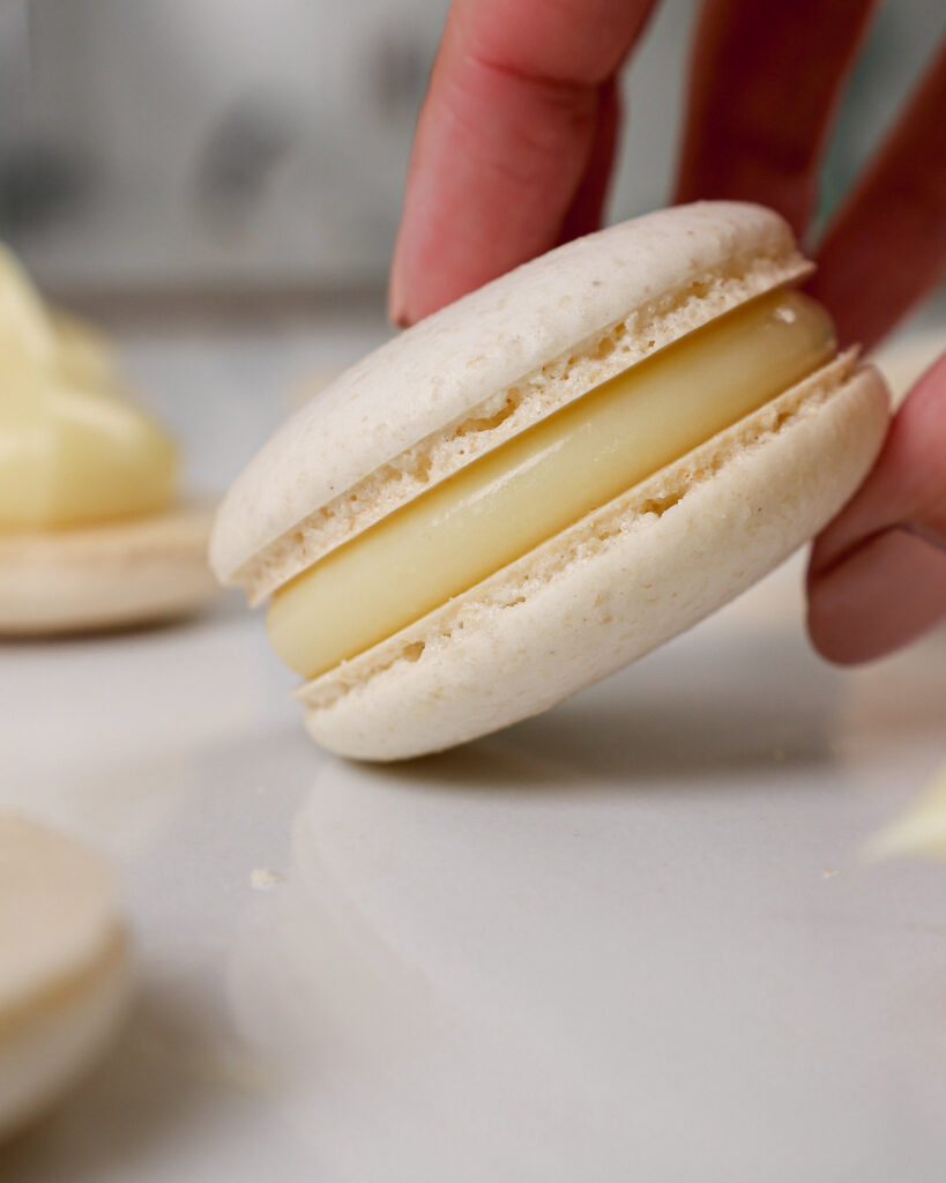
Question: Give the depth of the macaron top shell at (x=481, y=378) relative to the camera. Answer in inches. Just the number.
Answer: 5.3

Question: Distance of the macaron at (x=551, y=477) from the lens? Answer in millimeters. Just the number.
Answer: 137

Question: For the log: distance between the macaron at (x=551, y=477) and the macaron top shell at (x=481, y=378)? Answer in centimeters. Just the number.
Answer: 0.9

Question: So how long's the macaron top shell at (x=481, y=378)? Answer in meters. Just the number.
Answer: 0.046

